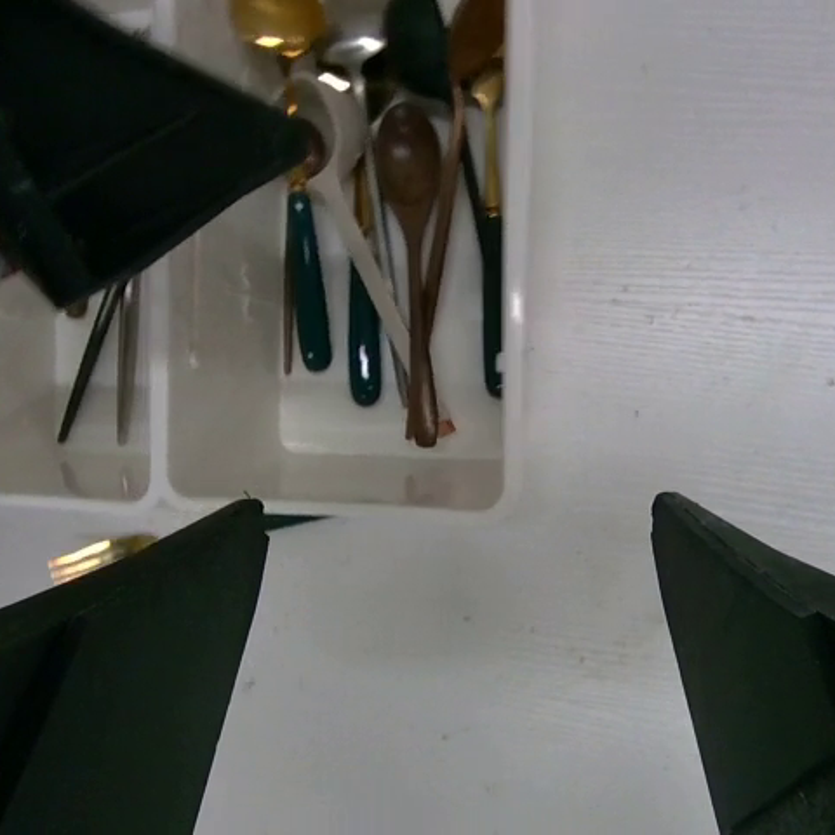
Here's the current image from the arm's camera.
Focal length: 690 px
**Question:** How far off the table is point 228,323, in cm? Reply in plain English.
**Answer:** Its height is 5.4 centimetres.

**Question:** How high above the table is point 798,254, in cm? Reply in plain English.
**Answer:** It's 0.0 centimetres up.

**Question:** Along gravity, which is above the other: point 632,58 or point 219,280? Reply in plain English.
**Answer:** It's point 219,280.

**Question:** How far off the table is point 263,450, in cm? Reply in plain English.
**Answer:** Its height is 2.6 centimetres.

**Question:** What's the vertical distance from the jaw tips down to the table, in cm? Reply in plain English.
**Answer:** The tips are 18.6 centimetres up.

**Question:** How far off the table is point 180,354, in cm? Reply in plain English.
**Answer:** Its height is 8.7 centimetres.

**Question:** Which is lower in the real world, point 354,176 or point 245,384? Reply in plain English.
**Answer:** It's point 354,176.

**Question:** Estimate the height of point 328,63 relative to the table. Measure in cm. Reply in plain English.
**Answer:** It's 1.8 centimetres up.

